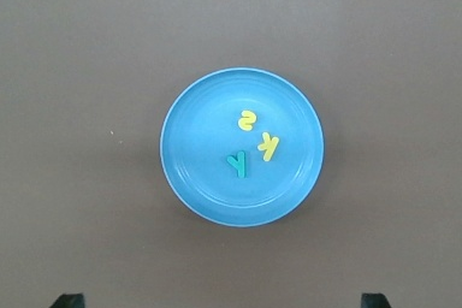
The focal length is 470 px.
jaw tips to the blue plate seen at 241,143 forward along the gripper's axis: 42.1 centimetres
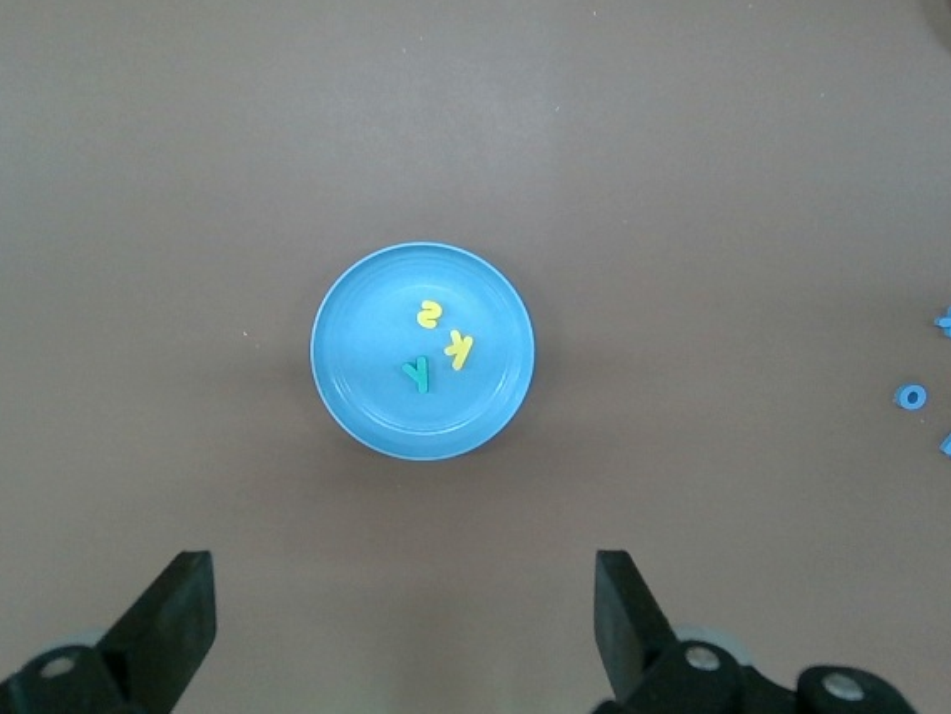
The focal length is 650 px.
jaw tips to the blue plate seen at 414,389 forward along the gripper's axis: 43.0 centimetres
